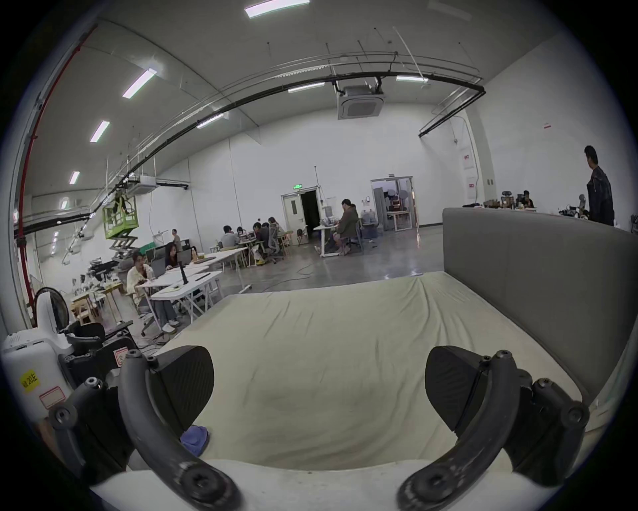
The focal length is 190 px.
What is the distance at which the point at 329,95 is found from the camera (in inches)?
198.28

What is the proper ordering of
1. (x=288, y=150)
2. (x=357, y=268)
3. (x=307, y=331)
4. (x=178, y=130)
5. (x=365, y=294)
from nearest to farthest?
(x=307, y=331) → (x=365, y=294) → (x=357, y=268) → (x=178, y=130) → (x=288, y=150)

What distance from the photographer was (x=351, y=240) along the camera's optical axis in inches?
199.77

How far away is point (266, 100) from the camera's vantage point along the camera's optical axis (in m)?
4.70

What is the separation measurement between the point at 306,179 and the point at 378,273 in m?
5.17

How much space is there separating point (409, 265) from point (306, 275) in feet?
6.23

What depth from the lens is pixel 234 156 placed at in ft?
22.45

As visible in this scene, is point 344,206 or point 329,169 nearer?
point 344,206

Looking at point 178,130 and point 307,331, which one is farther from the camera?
point 178,130

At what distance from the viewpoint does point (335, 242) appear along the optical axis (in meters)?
4.75

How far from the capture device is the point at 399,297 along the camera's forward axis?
110.9 cm

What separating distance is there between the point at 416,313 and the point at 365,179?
6.54 metres

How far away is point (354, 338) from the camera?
829 millimetres

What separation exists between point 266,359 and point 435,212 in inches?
305.14

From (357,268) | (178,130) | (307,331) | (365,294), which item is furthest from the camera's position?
(178,130)

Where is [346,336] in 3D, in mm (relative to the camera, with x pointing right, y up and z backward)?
(131, -389, -854)

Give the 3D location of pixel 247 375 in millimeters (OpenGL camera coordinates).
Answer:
(-306, -509, -667)

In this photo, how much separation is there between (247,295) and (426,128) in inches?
298.45

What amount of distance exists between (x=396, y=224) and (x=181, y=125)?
8579mm

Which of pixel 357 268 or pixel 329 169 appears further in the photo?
pixel 329 169

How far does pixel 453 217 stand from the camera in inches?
42.88

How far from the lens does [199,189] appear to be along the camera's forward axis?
7.35m

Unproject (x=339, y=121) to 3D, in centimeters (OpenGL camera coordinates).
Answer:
(77.3, 513.8, -607.5)
